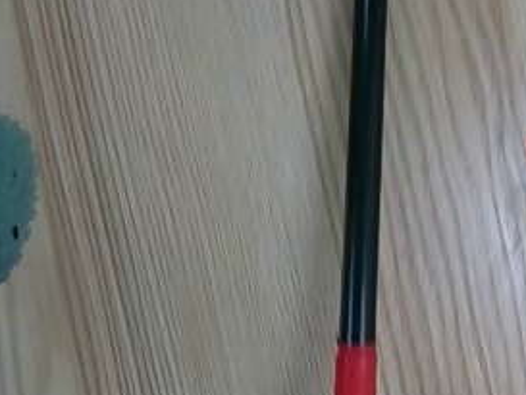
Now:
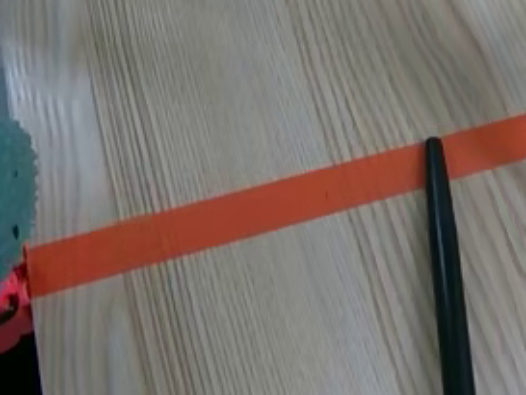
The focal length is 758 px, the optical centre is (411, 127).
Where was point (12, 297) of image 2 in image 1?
out of view
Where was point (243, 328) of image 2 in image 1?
[141, 28]
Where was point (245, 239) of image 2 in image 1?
out of view
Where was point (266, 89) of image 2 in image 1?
out of view
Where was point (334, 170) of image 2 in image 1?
out of view
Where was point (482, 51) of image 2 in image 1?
out of view
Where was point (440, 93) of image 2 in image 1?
out of view
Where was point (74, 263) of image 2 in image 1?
out of view
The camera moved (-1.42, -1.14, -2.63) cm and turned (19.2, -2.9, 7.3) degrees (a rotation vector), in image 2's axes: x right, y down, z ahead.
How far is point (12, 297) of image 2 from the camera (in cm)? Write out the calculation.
In image 1: out of view, so can't triangulate
Depth by eye ≈ 27.0 cm
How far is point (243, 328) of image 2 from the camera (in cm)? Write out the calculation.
In image 1: (141, 28)
Lens distortion: small
Without the rotation = (141, 28) rotated by (-19.2, 2.9, -7.3) degrees = (185, 317)
Disparity in x = 185 - 243 = -58 px
Pixels from centre = 185 - 411 = -226 px
Depth = (focal length · move right - pixels from centre · move ahead) / disparity = (758 · (-1.42) - (-226) · (-2.63)) / (-58) = (-1076.36 - 594.38) / (-58) = -1670.74 / (-58) = 28.8 cm
